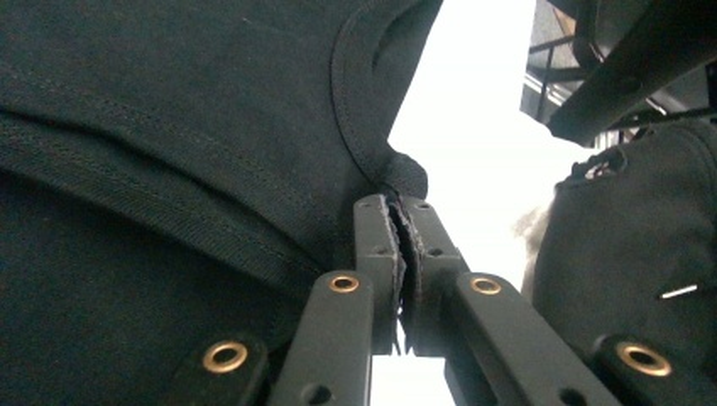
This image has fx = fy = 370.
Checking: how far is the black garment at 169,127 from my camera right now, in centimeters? 12.3 cm
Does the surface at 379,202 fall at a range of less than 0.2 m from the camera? yes
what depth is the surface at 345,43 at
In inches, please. 6.3 in
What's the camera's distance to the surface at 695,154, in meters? 0.250 m
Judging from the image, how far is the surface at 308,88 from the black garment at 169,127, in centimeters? 5.5 cm
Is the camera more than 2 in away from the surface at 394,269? yes
